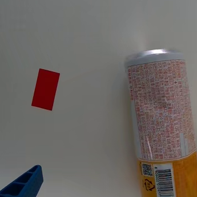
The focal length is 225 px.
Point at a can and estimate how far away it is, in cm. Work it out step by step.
Location: (160, 136)
Edges: (134, 135), (193, 128)
Apparent size = sqrt((193 - 134)^2 + (135 - 128)^2) = 59 px
Real size ≈ 4.9 cm
Distance from the camera = focal length * real size / apparent size = 225 * 4.9 / 59 = 18.7 cm
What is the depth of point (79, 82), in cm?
21.3
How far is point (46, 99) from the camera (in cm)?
20.8
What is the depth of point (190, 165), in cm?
18.1
